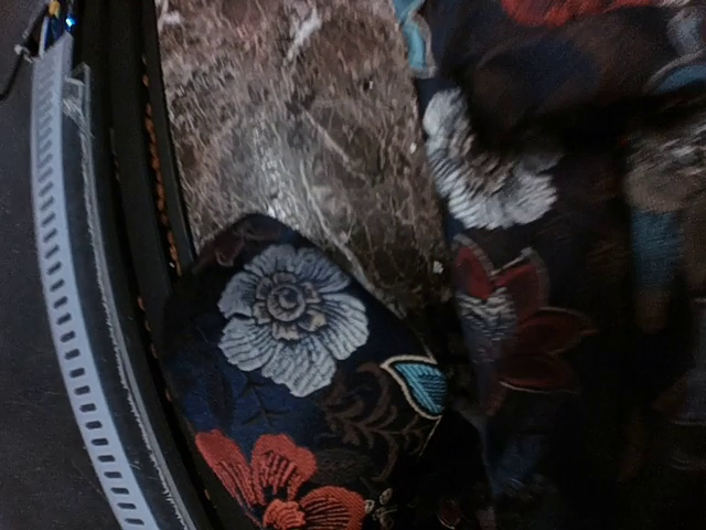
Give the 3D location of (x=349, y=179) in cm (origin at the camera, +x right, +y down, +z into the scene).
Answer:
(0.3, -3.4, 14.8)

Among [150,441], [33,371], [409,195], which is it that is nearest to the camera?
[409,195]

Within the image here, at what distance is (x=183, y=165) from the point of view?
0.167 meters

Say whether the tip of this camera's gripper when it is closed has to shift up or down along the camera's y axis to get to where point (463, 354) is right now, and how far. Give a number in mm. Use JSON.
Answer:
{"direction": "up", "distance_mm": 18}

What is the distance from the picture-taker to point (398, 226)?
143mm

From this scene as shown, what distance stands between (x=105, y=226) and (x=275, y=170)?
0.103m

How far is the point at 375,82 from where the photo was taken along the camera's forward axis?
147 millimetres

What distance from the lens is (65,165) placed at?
7.34 inches

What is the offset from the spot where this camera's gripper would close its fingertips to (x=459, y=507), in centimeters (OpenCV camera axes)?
(4.9, 5.0, 3.8)

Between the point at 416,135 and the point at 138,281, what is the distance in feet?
0.484

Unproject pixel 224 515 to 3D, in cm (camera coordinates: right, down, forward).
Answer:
(-6.0, 12.7, 15.8)

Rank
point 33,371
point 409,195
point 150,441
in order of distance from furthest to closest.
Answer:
point 33,371 → point 150,441 → point 409,195

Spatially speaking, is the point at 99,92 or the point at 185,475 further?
the point at 99,92

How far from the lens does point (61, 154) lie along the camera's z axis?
0.188 metres

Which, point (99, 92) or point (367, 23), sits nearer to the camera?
point (367, 23)

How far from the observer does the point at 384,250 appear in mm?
144

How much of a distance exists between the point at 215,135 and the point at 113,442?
17.8 cm

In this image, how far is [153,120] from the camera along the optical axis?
17.3cm

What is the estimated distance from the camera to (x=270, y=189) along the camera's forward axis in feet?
0.512

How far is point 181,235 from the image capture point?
16.6 cm

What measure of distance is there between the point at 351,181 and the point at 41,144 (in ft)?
0.733

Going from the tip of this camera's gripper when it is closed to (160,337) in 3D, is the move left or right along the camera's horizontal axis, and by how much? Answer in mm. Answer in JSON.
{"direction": "left", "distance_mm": 89}

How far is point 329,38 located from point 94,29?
0.187 metres

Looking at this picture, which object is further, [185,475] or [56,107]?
[56,107]

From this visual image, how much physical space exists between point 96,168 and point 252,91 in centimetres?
10.4

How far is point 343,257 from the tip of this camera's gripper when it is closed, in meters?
0.077

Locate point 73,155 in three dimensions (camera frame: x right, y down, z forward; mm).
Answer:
(-166, -68, 185)
